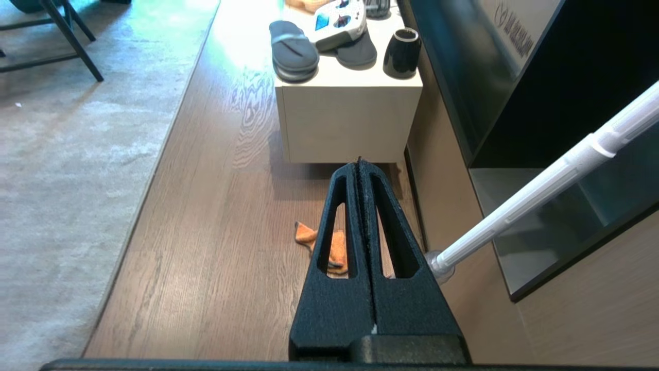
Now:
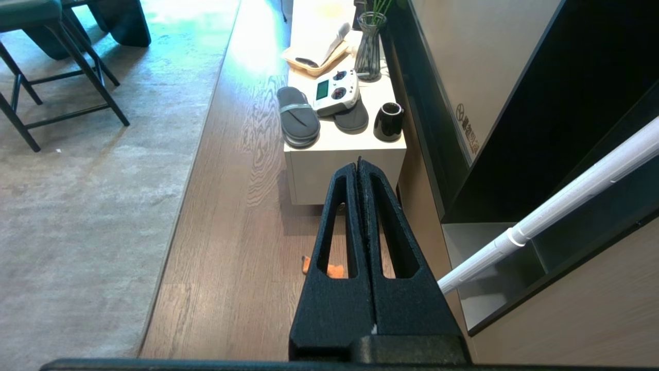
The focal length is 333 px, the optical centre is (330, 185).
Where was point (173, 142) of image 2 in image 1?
[151, 99]
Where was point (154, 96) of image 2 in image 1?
[133, 52]
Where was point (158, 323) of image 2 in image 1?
[120, 296]
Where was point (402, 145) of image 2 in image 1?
[418, 83]
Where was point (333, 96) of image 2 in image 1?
[336, 24]
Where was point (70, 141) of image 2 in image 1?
[33, 95]
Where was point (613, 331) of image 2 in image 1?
out of view
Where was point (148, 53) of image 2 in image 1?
[129, 10]
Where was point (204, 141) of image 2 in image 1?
[187, 99]
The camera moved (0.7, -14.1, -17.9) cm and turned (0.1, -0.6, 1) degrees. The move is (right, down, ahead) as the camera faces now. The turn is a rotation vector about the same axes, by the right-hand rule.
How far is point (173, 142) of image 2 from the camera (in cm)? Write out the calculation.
Same point in image 1: (151, 99)
Lens distortion: small
With the camera's turn undone = (151, 99) rotated by (-0.1, 0.6, -1) degrees = (154, 103)
Disparity in y = 103 - 142 = -39 px
Pixels from centre = 103 - 185 = -82 px
Depth = (focal length · move down - pixels from centre · move ahead) / disparity = (333 · (-14.1) - (-82) · (-17.9)) / (-39) = (-4695.3 - 1467.8) / (-39) = -6163.1 / (-39) = 158.0 cm
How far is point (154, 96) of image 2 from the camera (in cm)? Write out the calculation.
Same point in image 1: (133, 52)
Lens distortion: small
With the camera's turn undone = (133, 52) rotated by (-0.1, 0.6, -1) degrees = (136, 57)
Disparity in y = 57 - 96 = -39 px
Pixels from centre = 57 - 185 = -128 px
Depth = (focal length · move down - pixels from centre · move ahead) / disparity = (333 · (-14.1) - (-128) · (-17.9)) / (-39) = (-4695.3 - 2291.2) / (-39) = -6986.5 / (-39) = 179.1 cm
